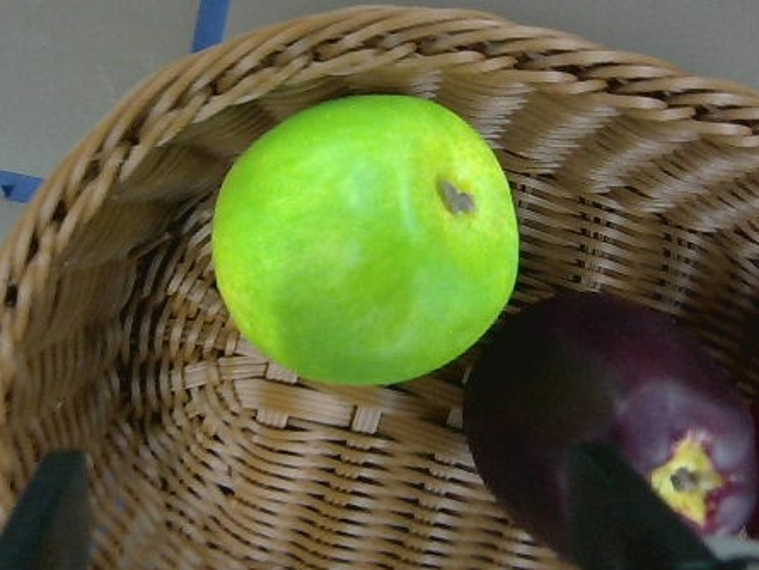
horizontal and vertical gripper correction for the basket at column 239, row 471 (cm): left 2.1, down 5.8
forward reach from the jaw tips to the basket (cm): 11.2
